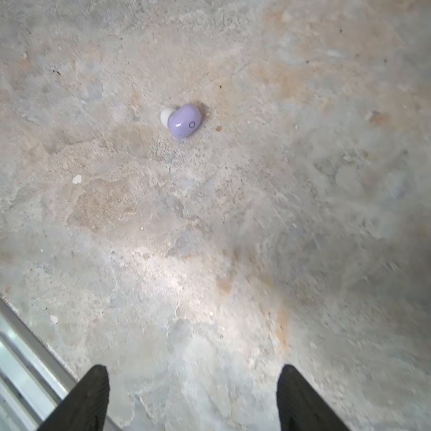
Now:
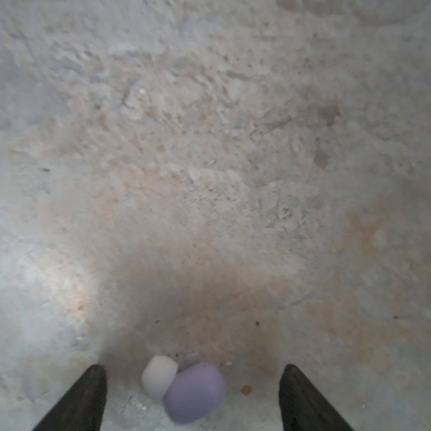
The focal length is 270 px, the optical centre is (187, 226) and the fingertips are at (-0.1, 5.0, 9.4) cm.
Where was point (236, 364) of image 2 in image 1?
[212, 113]
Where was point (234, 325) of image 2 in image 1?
[208, 90]
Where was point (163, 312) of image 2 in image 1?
[172, 92]
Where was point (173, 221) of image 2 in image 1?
[173, 43]
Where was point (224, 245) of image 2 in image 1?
[198, 48]
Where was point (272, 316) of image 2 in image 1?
[228, 80]
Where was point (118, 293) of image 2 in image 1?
[151, 87]
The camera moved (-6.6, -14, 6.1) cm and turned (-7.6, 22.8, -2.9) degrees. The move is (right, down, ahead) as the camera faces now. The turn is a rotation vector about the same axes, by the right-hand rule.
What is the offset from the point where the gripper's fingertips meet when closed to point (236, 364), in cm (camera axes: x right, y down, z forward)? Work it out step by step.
Match in image 1: (212, 113)
Lens distortion: small, but non-square pixels can throw off triangulation
Estimated depth ≈ 9.9 cm
Right of the camera ≈ 1.8 cm
Down from the camera ≈ 4.7 cm
From the fingertips = (right, down, depth) - fingertips = (1.8, 4.7, 9.9) - (-0.1, 5.0, 9.4) = (1.9, -0.3, 0.5) cm
If I closed now, would that point be between the fingertips? maybe
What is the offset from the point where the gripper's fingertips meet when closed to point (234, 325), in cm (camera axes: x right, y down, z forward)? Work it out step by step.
Match in image 1: (208, 90)
Lens distortion: small, but non-square pixels can throw off triangulation
Estimated depth ≈ 9.7 cm
Right of the camera ≈ 1.7 cm
Down from the camera ≈ 3.3 cm
From the fingertips = (right, down, depth) - fingertips = (1.7, 3.3, 9.7) - (-0.1, 5.0, 9.4) = (1.8, -1.7, 0.3) cm
If I closed now, would that point be between the fingertips? maybe
